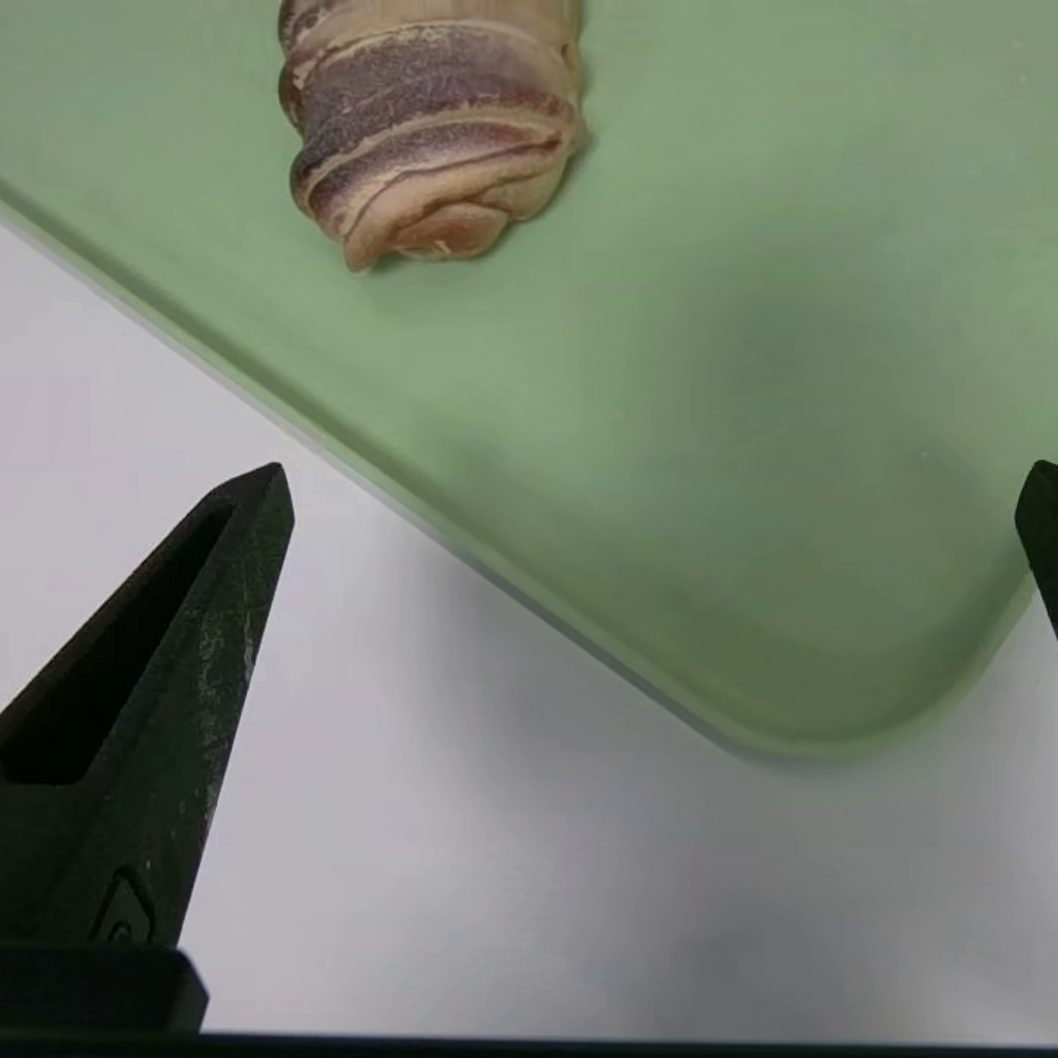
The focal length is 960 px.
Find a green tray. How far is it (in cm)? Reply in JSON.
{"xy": [872, 276], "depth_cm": 20.6}
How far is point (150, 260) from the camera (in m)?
0.252
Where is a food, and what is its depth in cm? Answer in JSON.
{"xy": [426, 83], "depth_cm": 19.2}
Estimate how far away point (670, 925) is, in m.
0.186
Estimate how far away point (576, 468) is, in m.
0.211
